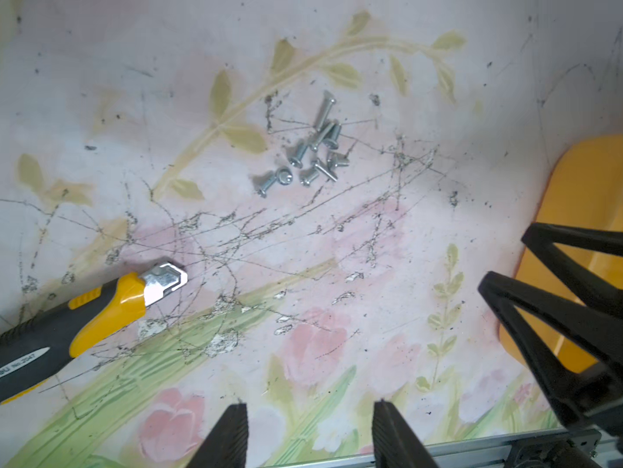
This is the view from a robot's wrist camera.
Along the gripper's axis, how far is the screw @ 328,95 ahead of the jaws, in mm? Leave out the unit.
166
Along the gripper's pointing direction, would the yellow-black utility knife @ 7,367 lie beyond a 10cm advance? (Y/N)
N.
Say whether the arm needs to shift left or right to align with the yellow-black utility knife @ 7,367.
left
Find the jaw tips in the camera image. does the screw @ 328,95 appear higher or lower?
Higher.
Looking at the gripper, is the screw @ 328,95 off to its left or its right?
right
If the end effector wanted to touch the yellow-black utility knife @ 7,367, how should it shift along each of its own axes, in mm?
176 left, 42 down, 62 forward
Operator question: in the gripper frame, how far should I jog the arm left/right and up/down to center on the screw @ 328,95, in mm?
13 right, 89 up
